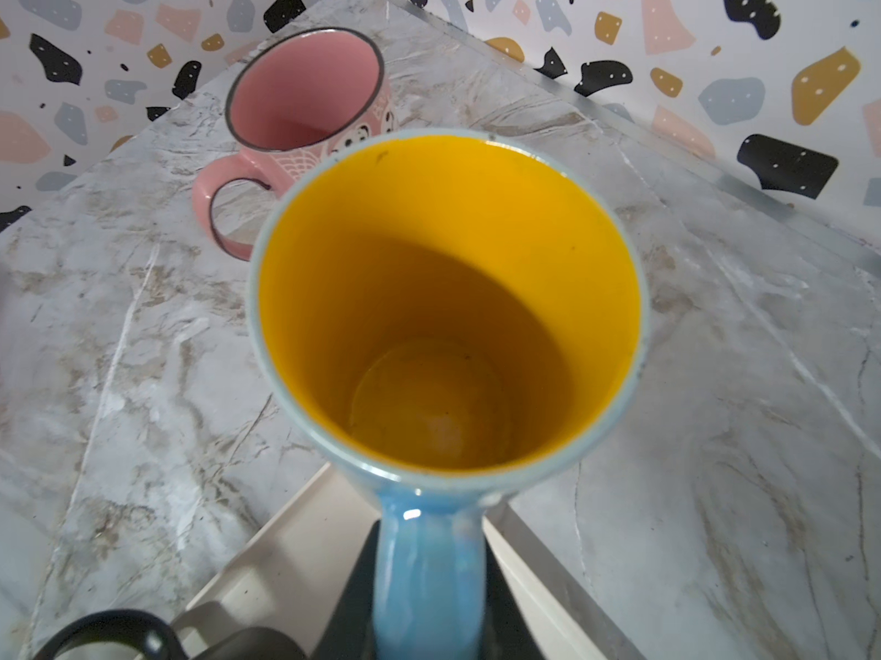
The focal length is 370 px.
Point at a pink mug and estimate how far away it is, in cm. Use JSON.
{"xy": [306, 85], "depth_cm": 22.5}
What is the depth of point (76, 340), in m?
0.306
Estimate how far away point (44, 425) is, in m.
0.281
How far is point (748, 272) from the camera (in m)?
0.242
